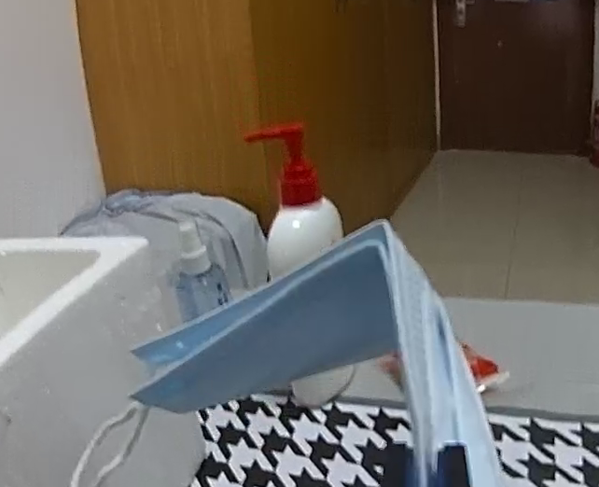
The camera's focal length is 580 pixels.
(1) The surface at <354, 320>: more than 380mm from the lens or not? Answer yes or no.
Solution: No.
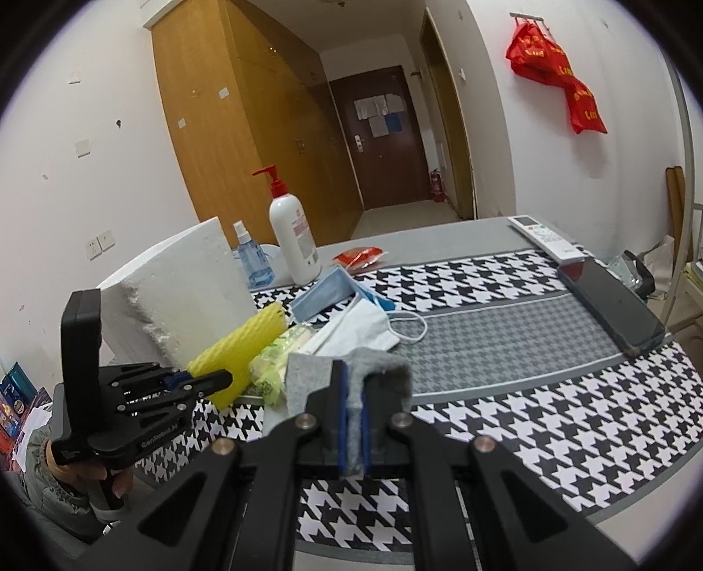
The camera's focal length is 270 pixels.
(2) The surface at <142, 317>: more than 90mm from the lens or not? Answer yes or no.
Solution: Yes.
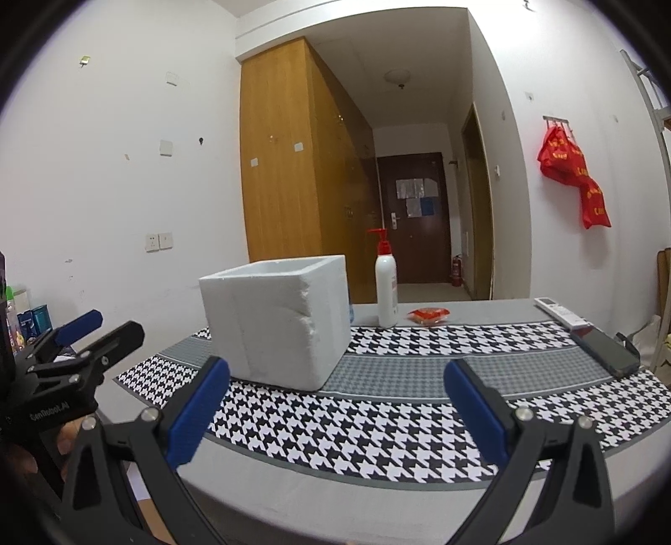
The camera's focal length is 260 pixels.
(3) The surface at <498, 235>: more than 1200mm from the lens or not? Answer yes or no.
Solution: Yes.
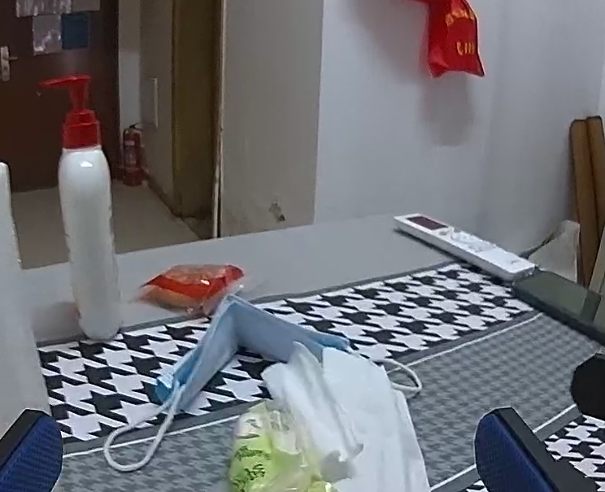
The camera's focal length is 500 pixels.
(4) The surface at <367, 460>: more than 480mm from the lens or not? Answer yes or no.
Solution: No.
